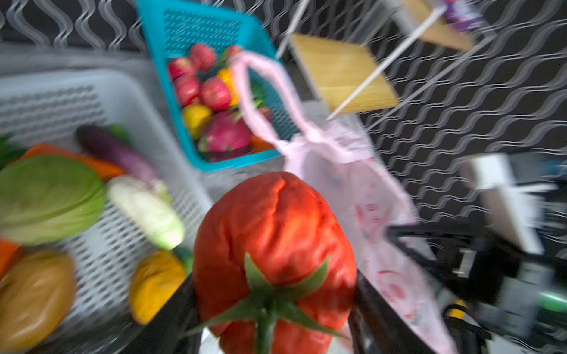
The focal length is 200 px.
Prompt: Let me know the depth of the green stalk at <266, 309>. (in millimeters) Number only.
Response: 66

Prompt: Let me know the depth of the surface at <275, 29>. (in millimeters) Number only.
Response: 552

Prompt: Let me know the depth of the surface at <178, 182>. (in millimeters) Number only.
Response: 288

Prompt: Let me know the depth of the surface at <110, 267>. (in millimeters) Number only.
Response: 290

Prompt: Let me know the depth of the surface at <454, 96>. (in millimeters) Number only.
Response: 552

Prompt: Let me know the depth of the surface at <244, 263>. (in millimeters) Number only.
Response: 68

